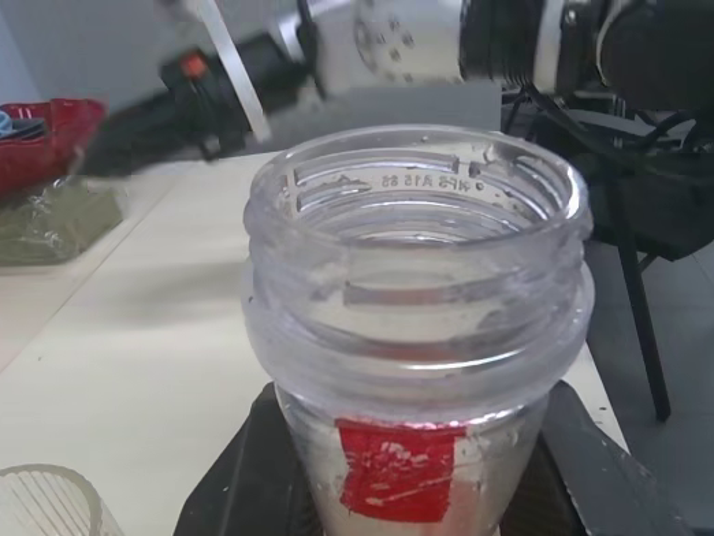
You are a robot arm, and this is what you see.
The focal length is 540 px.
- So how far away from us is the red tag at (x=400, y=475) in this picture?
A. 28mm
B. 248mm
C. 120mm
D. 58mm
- D
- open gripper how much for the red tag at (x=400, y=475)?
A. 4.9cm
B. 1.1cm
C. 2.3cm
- B
